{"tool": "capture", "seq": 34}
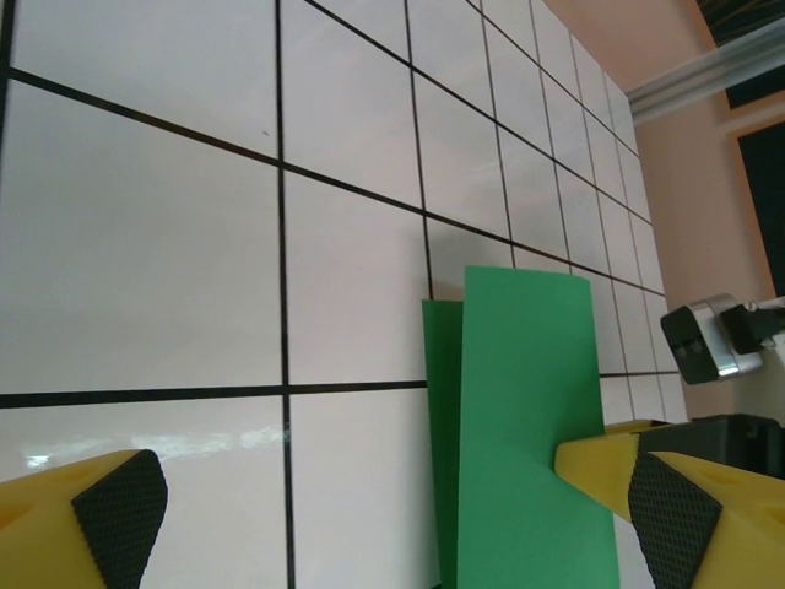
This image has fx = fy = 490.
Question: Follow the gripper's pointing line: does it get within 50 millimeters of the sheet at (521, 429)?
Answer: No

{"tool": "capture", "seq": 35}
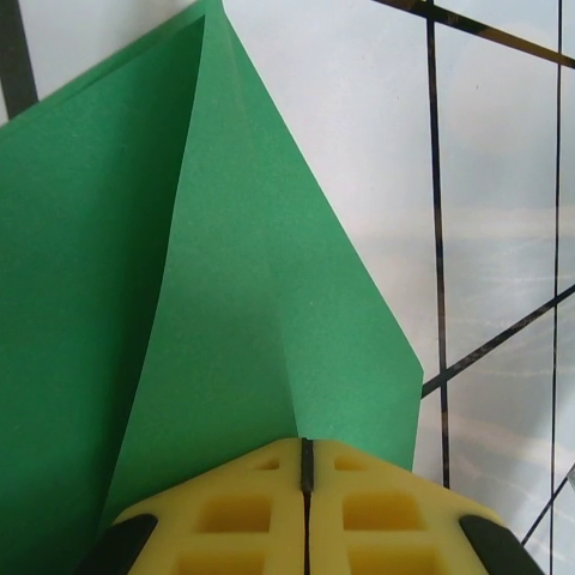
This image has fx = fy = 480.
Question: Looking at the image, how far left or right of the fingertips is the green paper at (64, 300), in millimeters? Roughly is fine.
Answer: Left by 33 millimeters

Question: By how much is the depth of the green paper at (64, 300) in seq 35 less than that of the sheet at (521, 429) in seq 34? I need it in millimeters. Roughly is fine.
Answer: 170 millimeters

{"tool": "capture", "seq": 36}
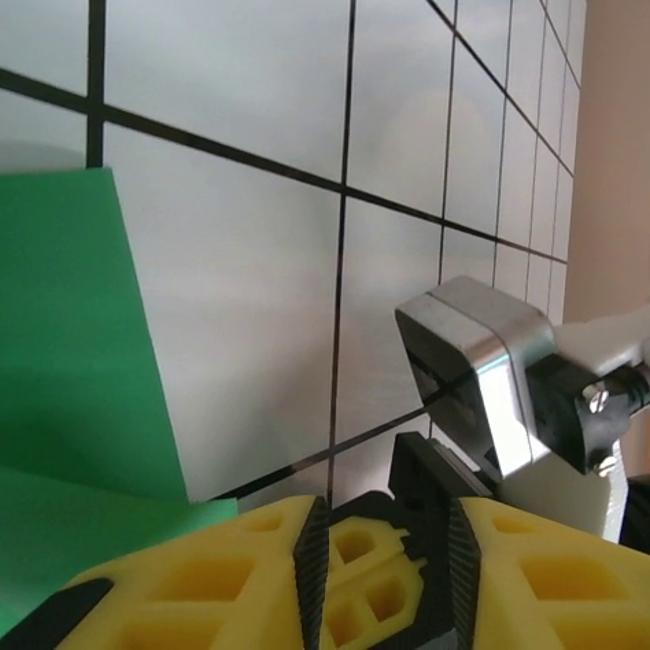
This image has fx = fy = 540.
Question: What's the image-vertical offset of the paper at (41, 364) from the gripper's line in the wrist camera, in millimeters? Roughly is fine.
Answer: Up by 17 millimeters

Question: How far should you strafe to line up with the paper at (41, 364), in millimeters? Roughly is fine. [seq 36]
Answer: Left by 70 millimeters

